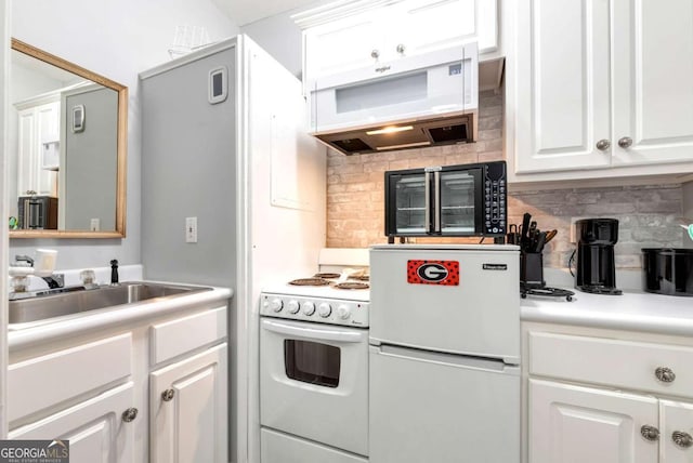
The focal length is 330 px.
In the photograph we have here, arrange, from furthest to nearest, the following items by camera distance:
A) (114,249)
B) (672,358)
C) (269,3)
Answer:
1. (269,3)
2. (114,249)
3. (672,358)

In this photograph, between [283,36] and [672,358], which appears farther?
[283,36]

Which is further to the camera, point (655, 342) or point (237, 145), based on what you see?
point (237, 145)

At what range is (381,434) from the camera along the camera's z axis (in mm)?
1400

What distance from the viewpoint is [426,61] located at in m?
1.59

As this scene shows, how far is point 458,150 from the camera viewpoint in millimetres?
2027

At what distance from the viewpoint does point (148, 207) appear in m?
1.86

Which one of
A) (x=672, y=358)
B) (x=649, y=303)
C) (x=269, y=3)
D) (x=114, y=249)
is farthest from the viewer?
(x=269, y=3)

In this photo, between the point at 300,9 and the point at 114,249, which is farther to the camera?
the point at 300,9

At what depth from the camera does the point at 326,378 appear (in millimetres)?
1597

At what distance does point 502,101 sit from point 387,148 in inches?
27.4

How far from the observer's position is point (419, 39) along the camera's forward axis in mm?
1677

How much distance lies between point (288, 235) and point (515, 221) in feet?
4.20

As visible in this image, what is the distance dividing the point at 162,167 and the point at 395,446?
1774 mm

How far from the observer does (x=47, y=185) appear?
150 cm

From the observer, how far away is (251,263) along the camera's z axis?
1.61 meters

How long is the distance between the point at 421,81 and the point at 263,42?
4.89ft

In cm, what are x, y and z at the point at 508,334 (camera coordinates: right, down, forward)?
(60, 38, 123)

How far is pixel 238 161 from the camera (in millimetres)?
1568

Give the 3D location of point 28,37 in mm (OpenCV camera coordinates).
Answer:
(-1341, -820, 1412)

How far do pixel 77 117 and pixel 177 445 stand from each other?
1.57 m

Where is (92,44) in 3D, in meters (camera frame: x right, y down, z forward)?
(-1.25, -0.92, 1.64)

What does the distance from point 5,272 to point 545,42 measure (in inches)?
78.7
